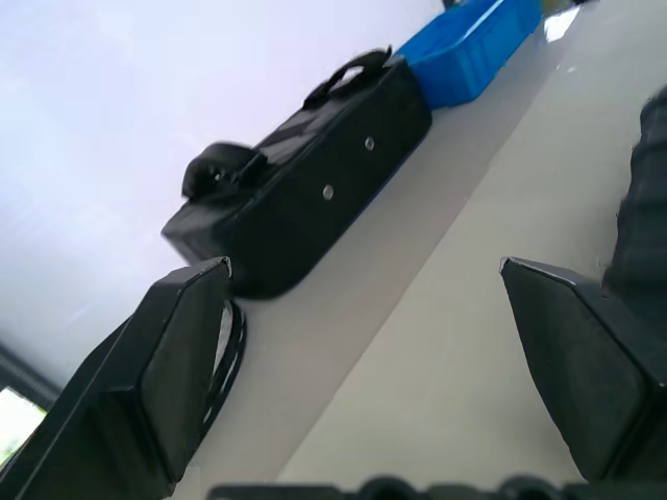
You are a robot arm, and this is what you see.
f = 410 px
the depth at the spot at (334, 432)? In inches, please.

That's 10.0 inches.

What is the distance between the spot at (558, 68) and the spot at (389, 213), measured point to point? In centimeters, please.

Roughly 27.2 centimeters.

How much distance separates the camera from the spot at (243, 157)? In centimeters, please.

Somewhere near 41.4 centimeters.

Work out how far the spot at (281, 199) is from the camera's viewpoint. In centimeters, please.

The camera is 42.0 centimeters from the spot at (281, 199).

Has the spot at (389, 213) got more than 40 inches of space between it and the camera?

No

